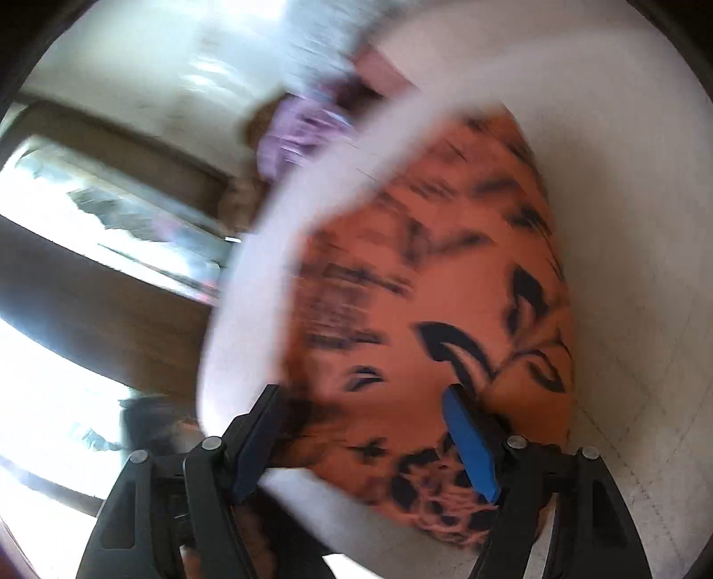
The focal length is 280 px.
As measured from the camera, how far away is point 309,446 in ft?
0.62

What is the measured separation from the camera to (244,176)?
0.70 metres

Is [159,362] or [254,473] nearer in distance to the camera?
[254,473]

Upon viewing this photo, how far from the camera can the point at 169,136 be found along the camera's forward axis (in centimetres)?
82.6

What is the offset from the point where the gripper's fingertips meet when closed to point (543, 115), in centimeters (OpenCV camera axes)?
(19.6, -25.0, 5.9)

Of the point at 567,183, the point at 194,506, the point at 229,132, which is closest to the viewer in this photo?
the point at 194,506

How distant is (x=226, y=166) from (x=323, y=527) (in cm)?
136.5

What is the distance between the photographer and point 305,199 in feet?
1.74

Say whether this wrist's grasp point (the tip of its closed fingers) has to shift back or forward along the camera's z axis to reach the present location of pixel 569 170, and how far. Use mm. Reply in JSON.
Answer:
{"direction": "forward", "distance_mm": 30}

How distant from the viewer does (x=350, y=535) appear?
183 millimetres

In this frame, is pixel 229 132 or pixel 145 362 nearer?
pixel 145 362

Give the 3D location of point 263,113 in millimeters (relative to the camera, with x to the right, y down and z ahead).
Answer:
(-350, -713, 749)

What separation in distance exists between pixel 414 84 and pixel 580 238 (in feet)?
1.61

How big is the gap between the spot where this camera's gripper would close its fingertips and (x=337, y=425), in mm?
70

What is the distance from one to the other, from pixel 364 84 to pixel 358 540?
77.0 cm

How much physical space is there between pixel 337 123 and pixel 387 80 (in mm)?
148

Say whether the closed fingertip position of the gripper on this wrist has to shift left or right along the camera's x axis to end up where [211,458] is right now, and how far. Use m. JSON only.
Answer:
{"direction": "left", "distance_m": 0.045}

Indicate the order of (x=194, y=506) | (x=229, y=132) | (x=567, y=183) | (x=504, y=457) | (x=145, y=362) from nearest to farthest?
(x=194, y=506) → (x=504, y=457) → (x=567, y=183) → (x=145, y=362) → (x=229, y=132)

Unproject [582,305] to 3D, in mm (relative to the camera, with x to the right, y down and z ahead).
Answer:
(140, -4, 133)

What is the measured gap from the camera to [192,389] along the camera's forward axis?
0.95m

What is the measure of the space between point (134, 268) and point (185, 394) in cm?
55.9

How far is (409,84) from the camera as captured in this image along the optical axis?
410 millimetres

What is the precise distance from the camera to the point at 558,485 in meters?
0.06

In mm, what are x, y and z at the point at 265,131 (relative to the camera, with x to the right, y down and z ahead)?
(-351, -666, 802)

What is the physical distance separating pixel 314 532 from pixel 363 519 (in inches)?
2.89

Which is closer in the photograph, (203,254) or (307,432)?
(307,432)

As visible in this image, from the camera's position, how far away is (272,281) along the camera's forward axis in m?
0.49
